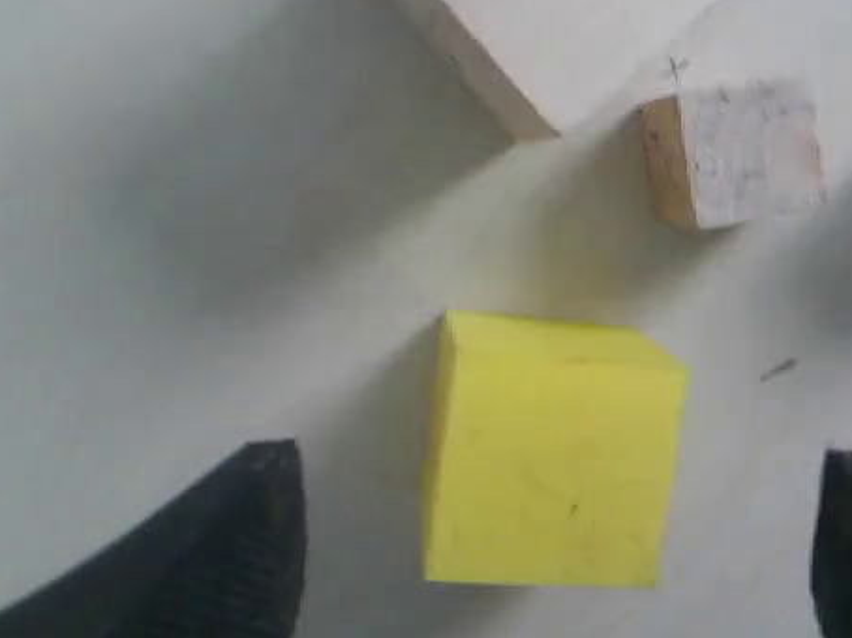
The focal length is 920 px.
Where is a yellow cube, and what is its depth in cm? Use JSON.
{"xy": [558, 413], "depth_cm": 22.5}
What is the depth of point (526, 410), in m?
0.223
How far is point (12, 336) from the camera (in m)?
0.259
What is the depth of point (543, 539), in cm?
22.8
